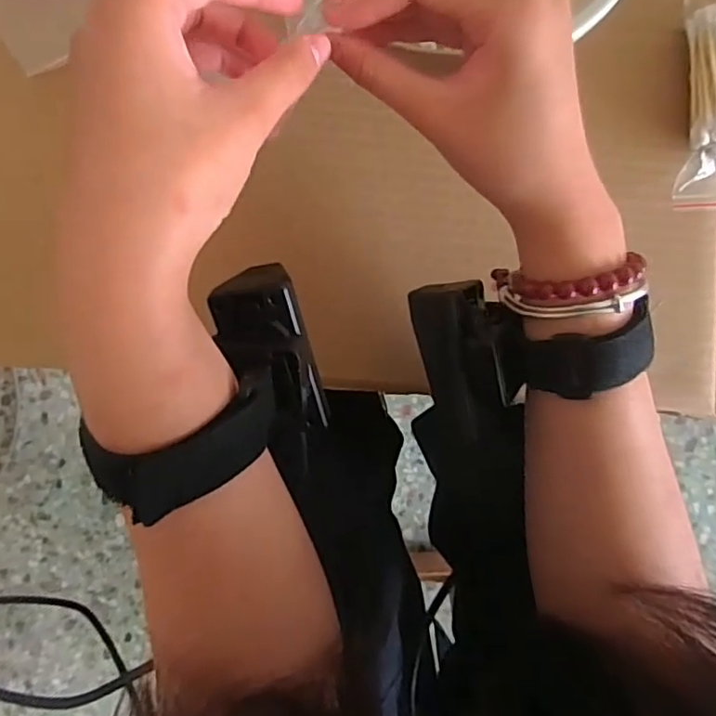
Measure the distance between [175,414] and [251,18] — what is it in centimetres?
14.7

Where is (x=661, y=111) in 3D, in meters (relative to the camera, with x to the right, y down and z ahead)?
(0.171, -0.141, 0.311)

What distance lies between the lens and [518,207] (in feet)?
0.732

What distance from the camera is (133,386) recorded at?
6.48 inches

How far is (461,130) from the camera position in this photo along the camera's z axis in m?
0.209

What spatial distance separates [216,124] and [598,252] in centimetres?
15.3

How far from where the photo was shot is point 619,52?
31.9cm

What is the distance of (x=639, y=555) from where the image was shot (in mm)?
254

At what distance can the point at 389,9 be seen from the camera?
19.6 centimetres

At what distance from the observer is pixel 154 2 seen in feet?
0.507

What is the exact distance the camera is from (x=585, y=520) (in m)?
0.262

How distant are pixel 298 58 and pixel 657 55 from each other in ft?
0.774

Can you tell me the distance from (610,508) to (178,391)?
18.5 cm

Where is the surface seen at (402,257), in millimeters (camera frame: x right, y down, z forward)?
(24, -59, 315)

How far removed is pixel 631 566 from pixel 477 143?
182mm

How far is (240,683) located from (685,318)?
280 mm

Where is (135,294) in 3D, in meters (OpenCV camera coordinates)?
(-0.059, -0.019, 0.154)

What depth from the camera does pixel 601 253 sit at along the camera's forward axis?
8.97 inches
